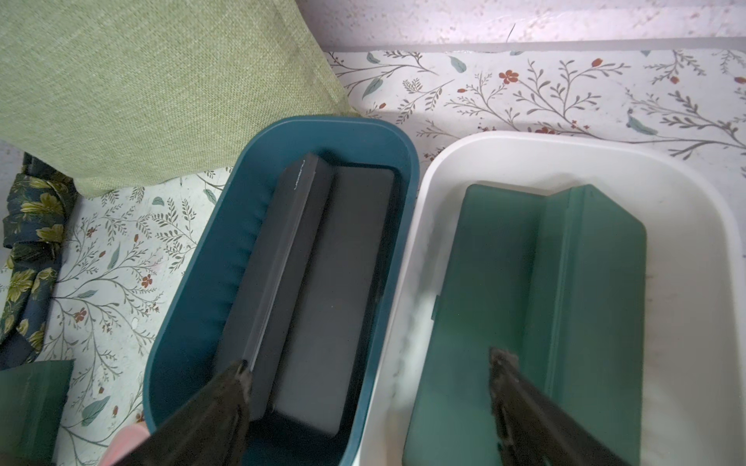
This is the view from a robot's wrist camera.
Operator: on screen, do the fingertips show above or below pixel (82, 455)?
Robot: above
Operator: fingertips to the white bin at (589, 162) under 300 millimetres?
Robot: yes
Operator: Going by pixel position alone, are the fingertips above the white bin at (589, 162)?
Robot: no
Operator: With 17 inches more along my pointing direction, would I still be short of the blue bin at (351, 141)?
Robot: no
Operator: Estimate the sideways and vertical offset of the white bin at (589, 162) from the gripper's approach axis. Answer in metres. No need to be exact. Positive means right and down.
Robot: 0.15, -0.05
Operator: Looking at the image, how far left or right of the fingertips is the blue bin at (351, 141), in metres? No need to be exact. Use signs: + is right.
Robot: -0.02
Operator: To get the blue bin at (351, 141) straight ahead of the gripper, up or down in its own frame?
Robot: up
